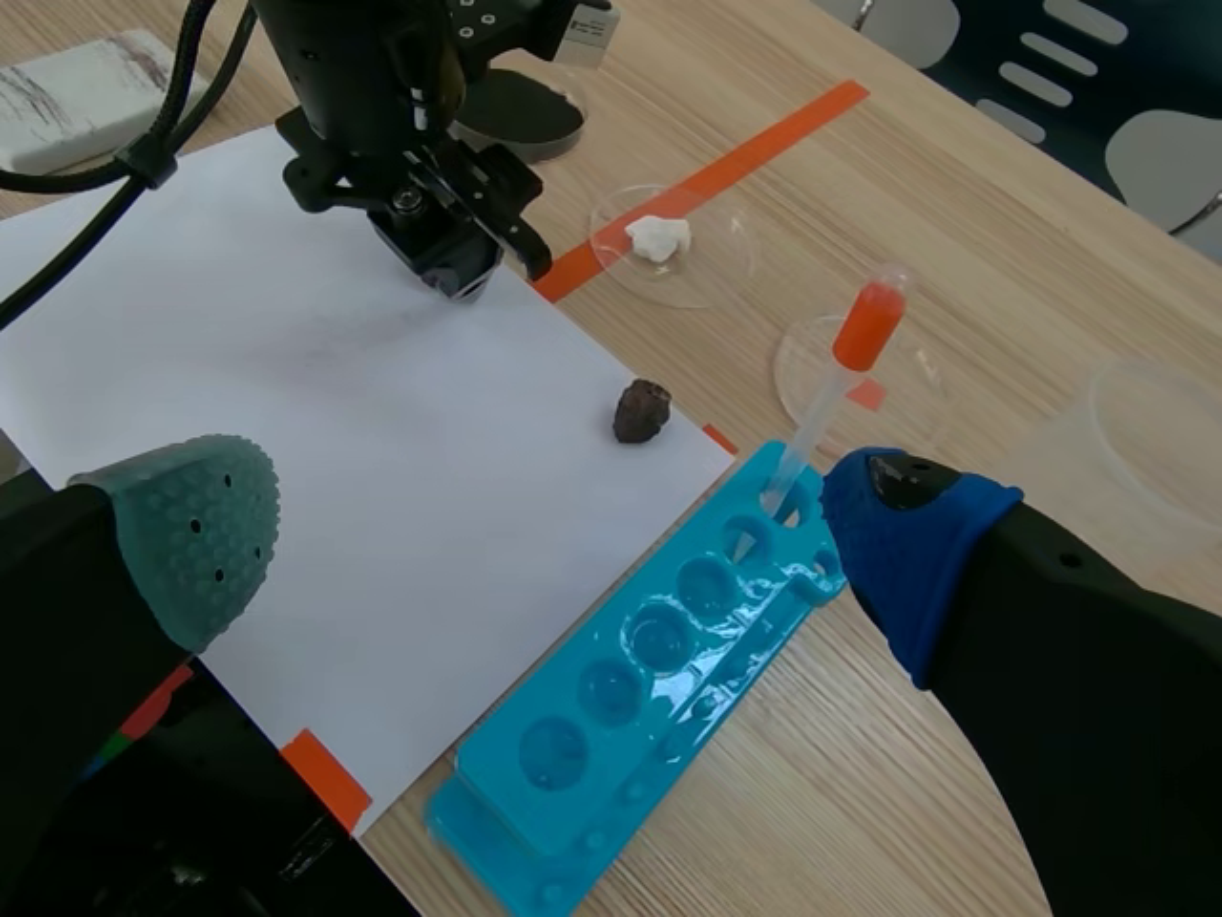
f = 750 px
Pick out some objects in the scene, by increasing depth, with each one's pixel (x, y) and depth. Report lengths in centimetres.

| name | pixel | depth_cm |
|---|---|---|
| blue test tube rack | [552, 786] | 23.4 |
| white paper sheet | [457, 488] | 30.7 |
| brown rock | [644, 407] | 32.3 |
| clear petri dish | [905, 402] | 38.4 |
| white powder clump | [655, 239] | 38.9 |
| clear plastic beaker | [1133, 465] | 39.5 |
| clear petri dish | [718, 266] | 40.6 |
| clear petri dish | [539, 113] | 43.6 |
| dark blue chair | [1075, 81] | 104.8 |

